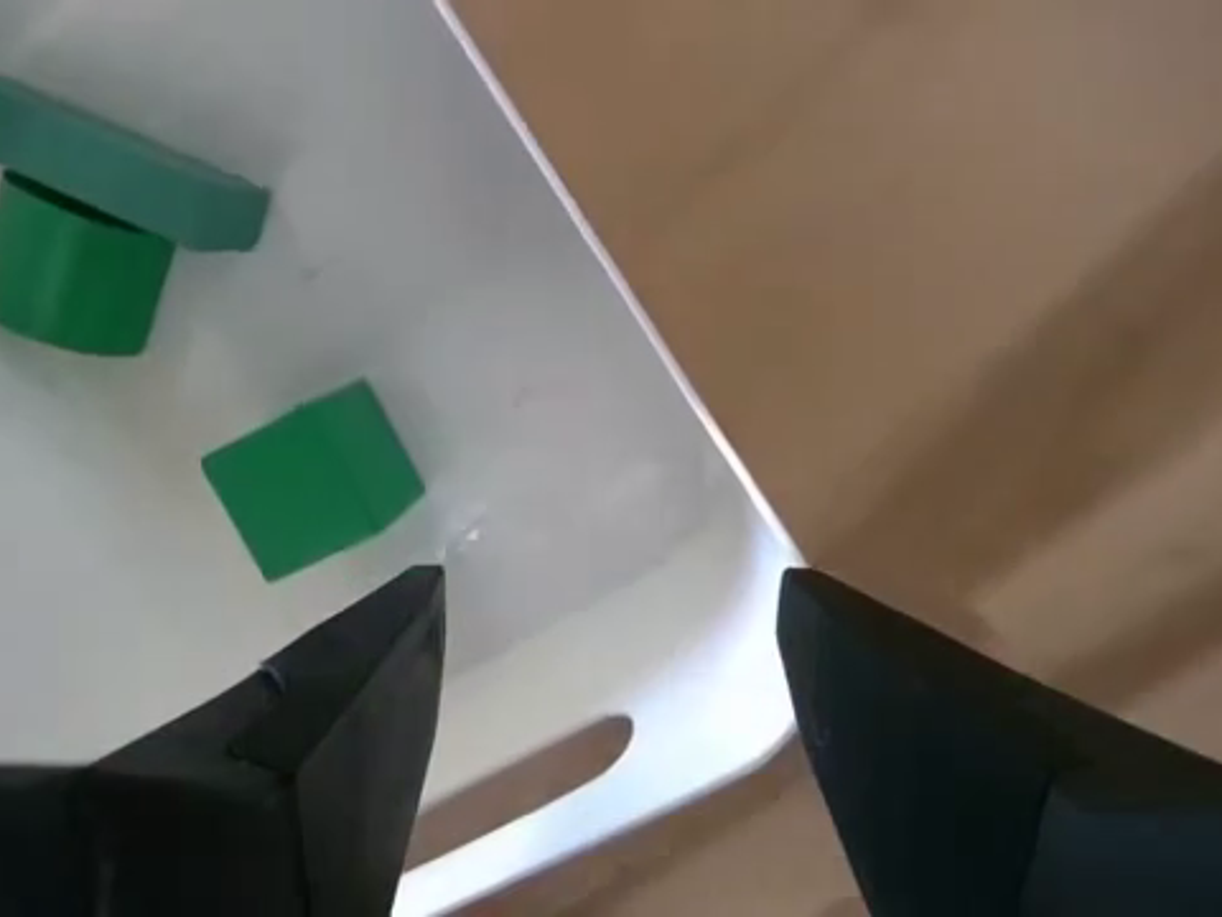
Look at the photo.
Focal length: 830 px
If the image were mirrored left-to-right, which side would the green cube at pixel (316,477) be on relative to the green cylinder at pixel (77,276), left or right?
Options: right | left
left
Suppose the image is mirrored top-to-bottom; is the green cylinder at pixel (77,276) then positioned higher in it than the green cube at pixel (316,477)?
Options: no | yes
no
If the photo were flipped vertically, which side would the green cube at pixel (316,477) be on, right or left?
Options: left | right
left
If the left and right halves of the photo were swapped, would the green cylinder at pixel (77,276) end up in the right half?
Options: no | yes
yes
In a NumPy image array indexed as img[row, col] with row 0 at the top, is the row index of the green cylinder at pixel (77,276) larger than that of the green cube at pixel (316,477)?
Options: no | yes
no
